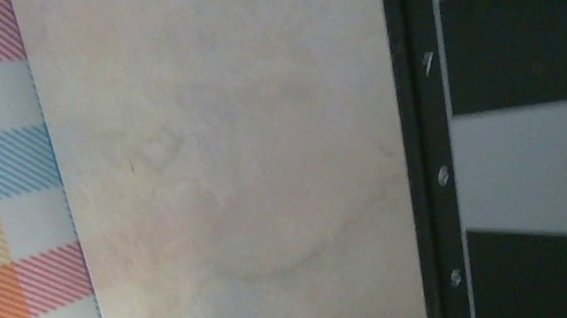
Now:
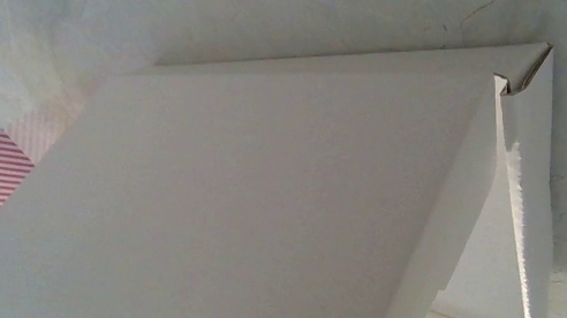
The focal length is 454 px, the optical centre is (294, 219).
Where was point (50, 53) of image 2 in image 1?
[203, 277]
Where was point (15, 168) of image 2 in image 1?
[69, 280]
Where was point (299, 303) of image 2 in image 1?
out of view
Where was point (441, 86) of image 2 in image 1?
out of view
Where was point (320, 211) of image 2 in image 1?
out of view
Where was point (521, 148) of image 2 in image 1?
out of view
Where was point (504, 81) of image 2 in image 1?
out of view
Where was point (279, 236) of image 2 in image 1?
out of view
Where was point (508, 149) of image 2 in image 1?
out of view
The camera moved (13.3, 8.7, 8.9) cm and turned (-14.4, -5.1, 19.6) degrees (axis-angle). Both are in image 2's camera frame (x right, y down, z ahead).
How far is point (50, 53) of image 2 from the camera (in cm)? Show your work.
Match in image 1: (203, 277)
Lens distortion: small
With the camera's turn undone = (203, 277) rotated by (14.4, 5.1, -19.6) degrees = (249, 184)
Parallax in x = 249 − 50 = 199 px
Pixels from centre = 249 − 294 = -45 px
Depth = (focal length × move right − pixels from centre × move ahead) ÷ parallax = (454 × 13.3 − (-45) × 8.9) ÷ 199 = (6038.2 − (-400.5)) ÷ 199 = 6438.7 ÷ 199 = 32.4 cm
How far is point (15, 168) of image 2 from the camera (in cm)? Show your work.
Match in image 1: (69, 280)
Lens distortion: small
With the camera's turn undone = (69, 280) rotated by (14.4, 5.1, -19.6) degrees = (133, 229)
Parallax in x = 133 − 15 = 118 px
Pixels from centre = 133 − 294 = -161 px
Depth = (focal length × move right − pixels from centre × move ahead) ÷ parallax = (454 × 13.3 − (-161) × 8.9) ÷ 118 = (6038.2 − (-1432.9)) ÷ 118 = 7471.1 ÷ 118 = 63.3 cm
